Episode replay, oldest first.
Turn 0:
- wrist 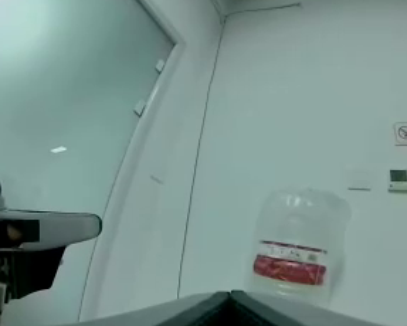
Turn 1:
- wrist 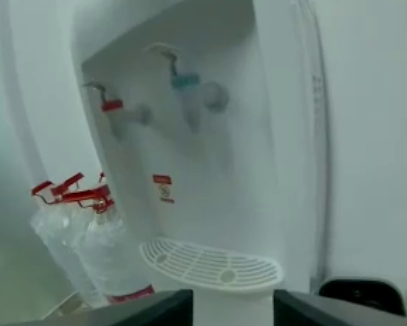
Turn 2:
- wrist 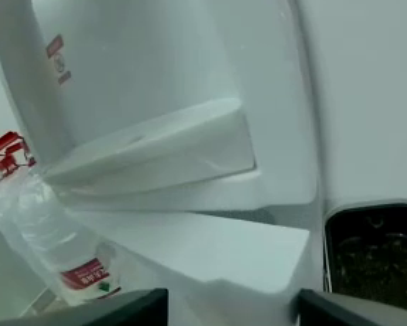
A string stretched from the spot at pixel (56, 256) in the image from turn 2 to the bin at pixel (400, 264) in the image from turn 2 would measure 26.1 in.
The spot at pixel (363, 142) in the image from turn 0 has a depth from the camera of 31.0 in.
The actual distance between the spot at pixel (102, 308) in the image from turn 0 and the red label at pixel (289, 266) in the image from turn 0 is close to 37.4 in.
